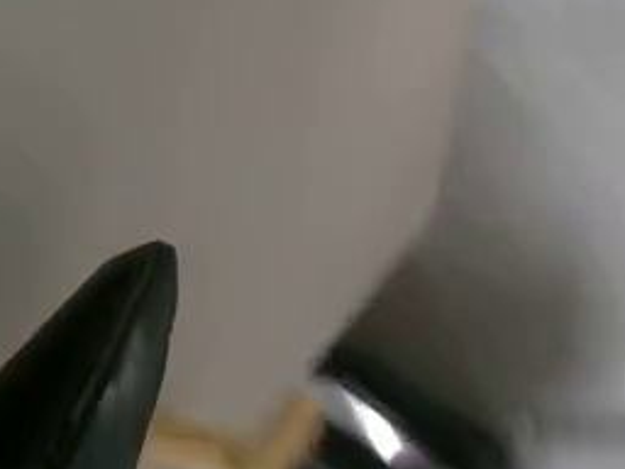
depth of the spot at pixel (623, 450)
Answer in cm.
Answer:
83.8 centimeters
More than 60 centimeters between the camera and the spot at pixel (592, 201)?
Answer:
yep
Compute the depth of the spot at pixel (584, 42) in camera coordinates. Answer in cm.
Answer:
71.9 centimeters
What's the depth to the spot at pixel (421, 301) in cm?
Answer:
84.4 centimeters
